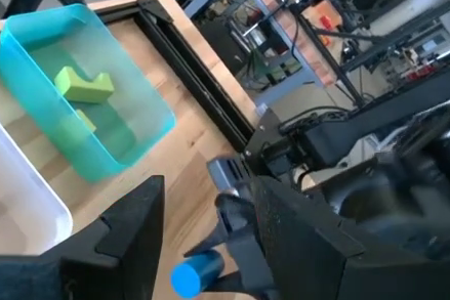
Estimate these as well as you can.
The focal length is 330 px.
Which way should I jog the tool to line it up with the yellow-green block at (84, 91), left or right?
I'm going with left.
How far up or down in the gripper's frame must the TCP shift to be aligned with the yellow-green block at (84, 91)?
You'd move 2.9 cm down.
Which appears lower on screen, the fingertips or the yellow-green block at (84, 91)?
The fingertips are lower in the frame.
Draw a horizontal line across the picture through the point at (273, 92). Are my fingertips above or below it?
In the picture, the fingertips are below the point at (273, 92).
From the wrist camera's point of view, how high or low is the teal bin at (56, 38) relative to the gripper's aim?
2.8 cm up in the tool frame.
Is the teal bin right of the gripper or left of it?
Left.
